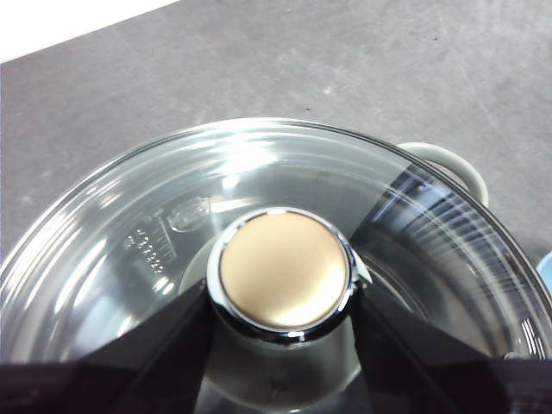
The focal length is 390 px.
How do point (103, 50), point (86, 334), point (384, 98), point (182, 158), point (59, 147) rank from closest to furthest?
point (86, 334) < point (182, 158) < point (59, 147) < point (384, 98) < point (103, 50)

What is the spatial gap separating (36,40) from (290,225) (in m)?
0.527

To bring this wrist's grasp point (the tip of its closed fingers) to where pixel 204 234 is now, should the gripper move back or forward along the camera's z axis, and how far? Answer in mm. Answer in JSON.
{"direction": "forward", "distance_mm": 64}

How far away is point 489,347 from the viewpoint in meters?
0.184

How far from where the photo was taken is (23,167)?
1.269 feet

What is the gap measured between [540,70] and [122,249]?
531 mm

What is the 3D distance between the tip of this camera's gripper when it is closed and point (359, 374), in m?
0.053

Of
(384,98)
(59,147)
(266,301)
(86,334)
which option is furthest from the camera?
(384,98)

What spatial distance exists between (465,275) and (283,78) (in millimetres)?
344

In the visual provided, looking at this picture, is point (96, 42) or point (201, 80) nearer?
point (201, 80)

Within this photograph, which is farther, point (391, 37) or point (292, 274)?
point (391, 37)

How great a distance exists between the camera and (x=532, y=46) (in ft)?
1.688

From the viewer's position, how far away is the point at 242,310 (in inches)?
3.98

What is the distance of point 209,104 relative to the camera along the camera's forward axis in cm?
44.1

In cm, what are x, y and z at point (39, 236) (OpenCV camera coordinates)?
(-10.3, 1.2, 16.7)

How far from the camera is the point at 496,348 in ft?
0.598

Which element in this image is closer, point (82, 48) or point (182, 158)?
point (182, 158)

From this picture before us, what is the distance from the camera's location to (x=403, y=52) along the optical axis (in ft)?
1.650

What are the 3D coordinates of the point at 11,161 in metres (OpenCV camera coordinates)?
(-0.269, -0.046, 0.391)

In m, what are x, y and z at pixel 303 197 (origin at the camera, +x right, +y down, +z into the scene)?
(0.011, -0.005, 0.203)

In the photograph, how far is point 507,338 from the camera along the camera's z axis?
18.0 cm

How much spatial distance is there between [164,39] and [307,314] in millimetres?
501

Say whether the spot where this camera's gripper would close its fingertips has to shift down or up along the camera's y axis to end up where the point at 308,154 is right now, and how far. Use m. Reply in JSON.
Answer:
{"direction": "up", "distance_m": 0.054}

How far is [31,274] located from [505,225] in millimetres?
365

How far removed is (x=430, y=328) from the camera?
0.304 feet

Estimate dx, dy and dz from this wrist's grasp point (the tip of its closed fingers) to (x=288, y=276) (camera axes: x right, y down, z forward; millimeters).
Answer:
(2, -8, -26)

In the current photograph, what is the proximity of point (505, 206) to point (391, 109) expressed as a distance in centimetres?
15.8
